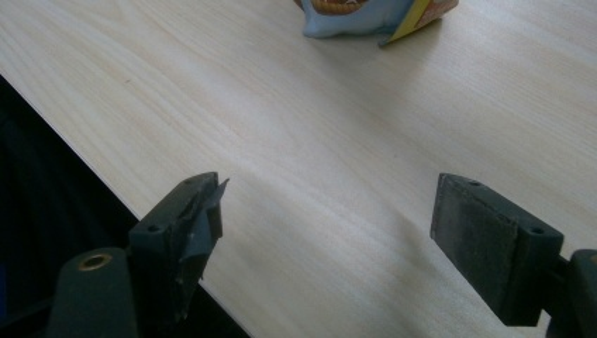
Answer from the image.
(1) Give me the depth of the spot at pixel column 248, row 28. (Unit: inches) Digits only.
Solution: 6.5
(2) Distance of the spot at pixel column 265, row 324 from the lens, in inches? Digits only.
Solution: 4.2
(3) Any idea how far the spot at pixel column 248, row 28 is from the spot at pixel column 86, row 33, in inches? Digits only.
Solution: 3.5
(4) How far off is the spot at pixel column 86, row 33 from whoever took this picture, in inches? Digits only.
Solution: 6.5
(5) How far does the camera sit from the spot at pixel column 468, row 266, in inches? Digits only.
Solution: 3.1
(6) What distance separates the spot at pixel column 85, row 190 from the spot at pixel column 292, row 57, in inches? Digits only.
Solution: 5.0
